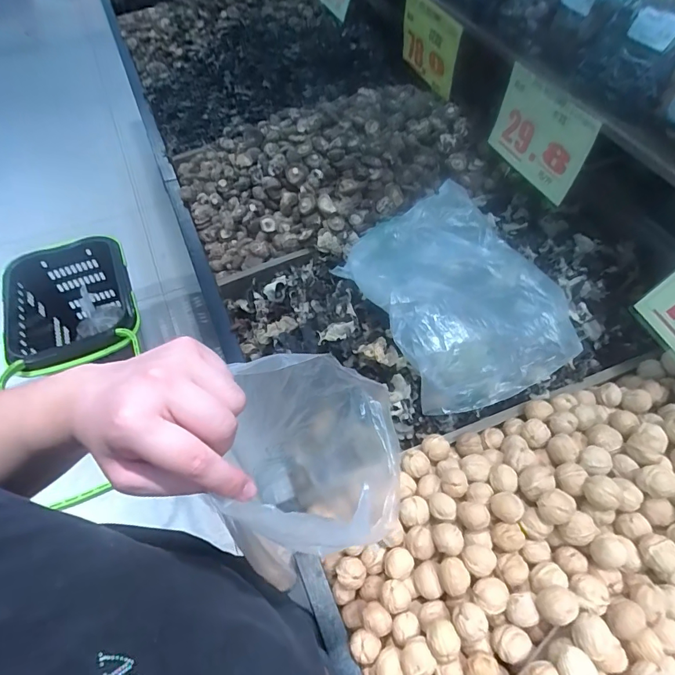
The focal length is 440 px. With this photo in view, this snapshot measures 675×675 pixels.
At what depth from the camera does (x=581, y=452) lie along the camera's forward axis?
54.6 centimetres

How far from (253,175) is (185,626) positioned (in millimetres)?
769

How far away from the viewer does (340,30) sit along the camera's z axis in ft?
3.93

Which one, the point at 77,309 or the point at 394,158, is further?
the point at 77,309

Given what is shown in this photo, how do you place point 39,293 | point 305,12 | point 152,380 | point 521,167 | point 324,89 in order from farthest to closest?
point 39,293 → point 305,12 → point 324,89 → point 521,167 → point 152,380

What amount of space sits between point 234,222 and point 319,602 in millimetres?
655

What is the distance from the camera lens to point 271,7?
136.2 centimetres

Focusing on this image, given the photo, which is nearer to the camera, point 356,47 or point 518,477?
point 518,477

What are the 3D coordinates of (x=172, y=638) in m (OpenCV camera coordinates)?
(-0.094, 0.171, 0.248)

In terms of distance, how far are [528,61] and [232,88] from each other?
0.67 m

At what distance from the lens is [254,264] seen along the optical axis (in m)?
0.81

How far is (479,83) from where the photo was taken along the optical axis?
945 millimetres

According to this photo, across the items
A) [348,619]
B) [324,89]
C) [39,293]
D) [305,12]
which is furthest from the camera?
[39,293]

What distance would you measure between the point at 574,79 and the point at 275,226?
0.55 metres

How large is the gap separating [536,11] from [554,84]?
14.3 cm

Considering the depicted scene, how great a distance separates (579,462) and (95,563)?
1.741ft

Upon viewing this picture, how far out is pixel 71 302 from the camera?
1.66m

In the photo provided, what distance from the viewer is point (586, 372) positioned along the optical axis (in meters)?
0.71

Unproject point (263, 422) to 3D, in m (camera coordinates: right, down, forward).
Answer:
(-0.073, 0.084, 0.431)

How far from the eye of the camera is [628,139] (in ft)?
2.10

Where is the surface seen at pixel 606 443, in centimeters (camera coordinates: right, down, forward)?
(33.6, 13.2, 54.3)

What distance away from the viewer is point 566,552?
0.50 metres

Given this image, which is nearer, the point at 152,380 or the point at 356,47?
the point at 152,380
